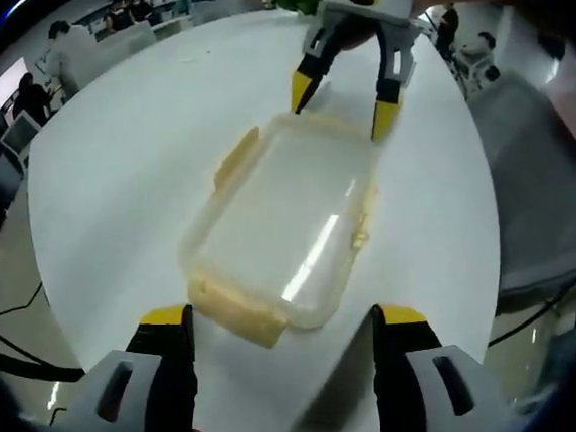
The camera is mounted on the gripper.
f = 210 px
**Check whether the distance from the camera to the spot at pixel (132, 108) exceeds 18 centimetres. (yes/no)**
yes

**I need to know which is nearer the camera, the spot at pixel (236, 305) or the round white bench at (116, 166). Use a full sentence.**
Of the two, the spot at pixel (236, 305) and the round white bench at (116, 166), the one nearest the camera is the spot at pixel (236, 305).

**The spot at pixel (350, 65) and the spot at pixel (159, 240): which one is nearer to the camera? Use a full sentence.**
Comparing the spot at pixel (350, 65) with the spot at pixel (159, 240), the nearer to the camera is the spot at pixel (159, 240).

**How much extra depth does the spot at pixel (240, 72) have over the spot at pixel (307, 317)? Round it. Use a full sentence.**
The extra depth of the spot at pixel (240, 72) over the spot at pixel (307, 317) is 16 centimetres.

